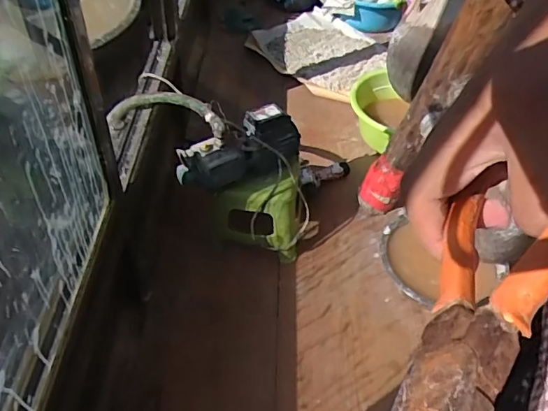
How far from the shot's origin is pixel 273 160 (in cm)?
146.0

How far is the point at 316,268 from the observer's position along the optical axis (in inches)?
64.16

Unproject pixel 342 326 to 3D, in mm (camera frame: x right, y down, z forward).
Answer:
(202, 354, 1444)

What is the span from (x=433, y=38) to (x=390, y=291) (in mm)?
819

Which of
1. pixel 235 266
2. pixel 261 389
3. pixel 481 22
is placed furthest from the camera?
pixel 235 266

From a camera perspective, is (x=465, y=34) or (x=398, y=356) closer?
(x=465, y=34)

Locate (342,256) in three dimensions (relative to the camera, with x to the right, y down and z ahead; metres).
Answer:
(0.231, 0.170, 1.648)

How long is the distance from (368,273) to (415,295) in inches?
8.70

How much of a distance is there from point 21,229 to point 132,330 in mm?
670

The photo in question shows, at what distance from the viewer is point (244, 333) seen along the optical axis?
4.838 feet

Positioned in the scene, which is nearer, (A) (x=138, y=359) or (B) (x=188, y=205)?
(A) (x=138, y=359)

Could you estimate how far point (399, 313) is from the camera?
4.932 ft

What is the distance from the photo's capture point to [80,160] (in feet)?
3.13

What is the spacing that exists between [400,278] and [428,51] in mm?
736

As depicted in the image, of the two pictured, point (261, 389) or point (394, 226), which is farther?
point (394, 226)

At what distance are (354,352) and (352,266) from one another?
0.29m

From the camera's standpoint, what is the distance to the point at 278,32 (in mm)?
2779

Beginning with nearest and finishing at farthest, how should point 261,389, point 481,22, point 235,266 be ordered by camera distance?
point 481,22 → point 261,389 → point 235,266

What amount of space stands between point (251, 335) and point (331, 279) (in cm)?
30.3

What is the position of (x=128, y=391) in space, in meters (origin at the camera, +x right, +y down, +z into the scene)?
(-0.391, 0.500, 1.320)

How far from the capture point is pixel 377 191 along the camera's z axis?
1.69m

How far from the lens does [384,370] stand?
1.40 metres

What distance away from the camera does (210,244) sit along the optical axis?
1568 mm
